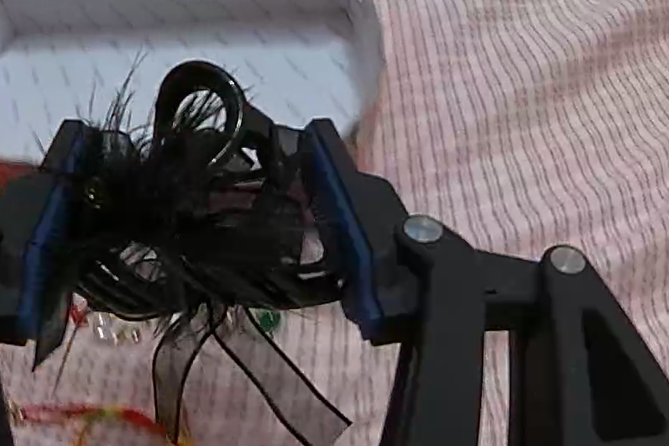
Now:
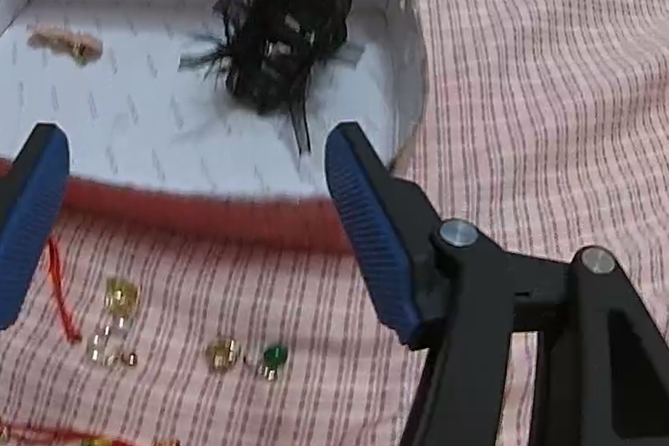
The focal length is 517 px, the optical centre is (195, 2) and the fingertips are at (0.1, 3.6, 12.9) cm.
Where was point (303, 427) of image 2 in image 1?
[303, 382]
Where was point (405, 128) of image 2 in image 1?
[371, 107]
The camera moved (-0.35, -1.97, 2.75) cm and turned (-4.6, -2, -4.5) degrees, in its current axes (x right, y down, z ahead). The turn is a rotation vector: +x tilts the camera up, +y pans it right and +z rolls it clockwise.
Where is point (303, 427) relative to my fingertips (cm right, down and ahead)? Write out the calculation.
In image 1: (303, 382)
Lens distortion: too large to triangulate
Estimated depth ≈ 13.9 cm
Right of the camera ≈ 4.0 cm
Down from the camera ≈ 15.6 cm
From the fingertips = (right, down, depth) - fingertips = (4.0, 15.6, 13.9) - (0.1, 3.6, 12.9) = (3.9, 12.0, 1.0) cm
Between the fingers? no
